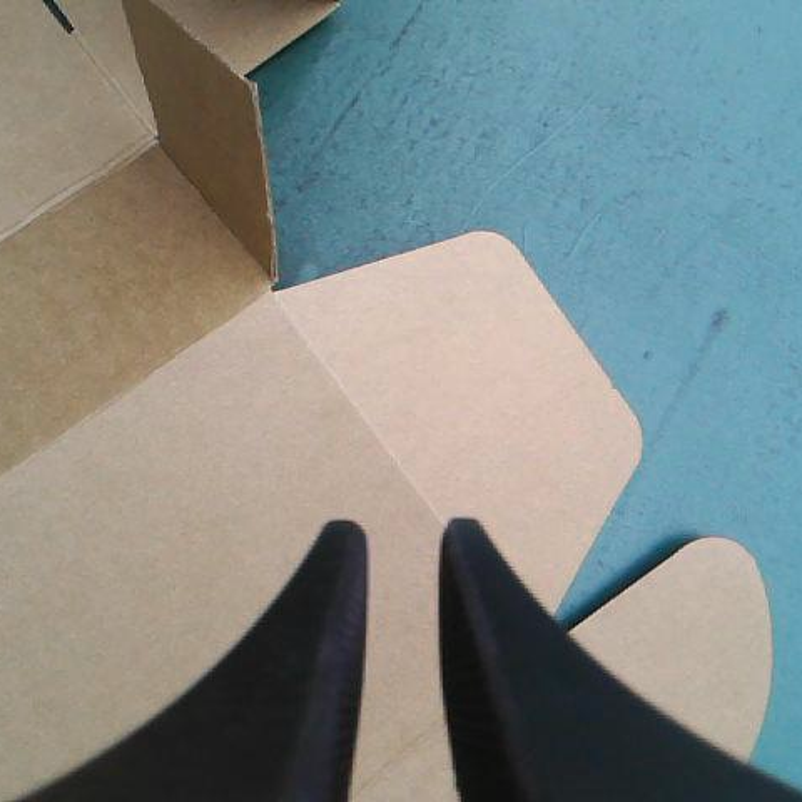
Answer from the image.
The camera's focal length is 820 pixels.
please estimate depth for the rounded ear at pixel x=507, y=370
Give it in centimeters. Number only.

36.2

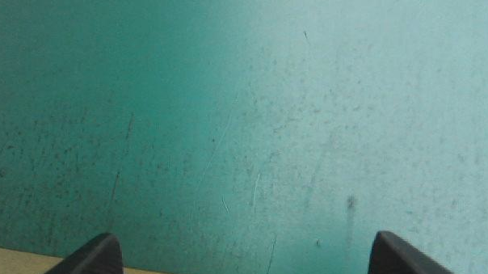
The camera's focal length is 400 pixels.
please estimate depth for the scuffed teal-green cover at pixel x=304, y=101
Give it in centimeters. Number only.

31.7

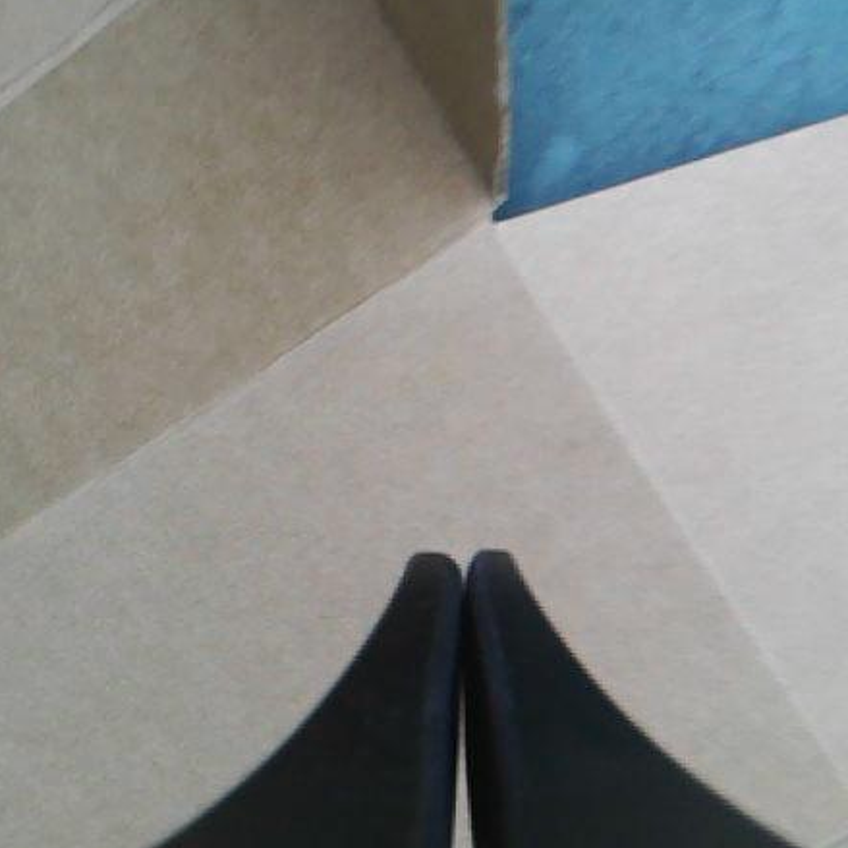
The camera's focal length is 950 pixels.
please estimate depth for the box at pixel x=217, y=437
Give it in centimeters. Number only.

21.9

